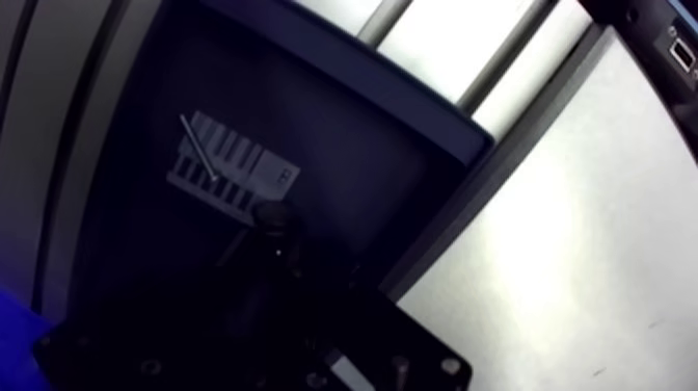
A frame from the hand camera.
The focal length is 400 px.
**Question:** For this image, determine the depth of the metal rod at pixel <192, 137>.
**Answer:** roughly 6.0 inches

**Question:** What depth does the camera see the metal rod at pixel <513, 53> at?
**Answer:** roughly 6.1 inches

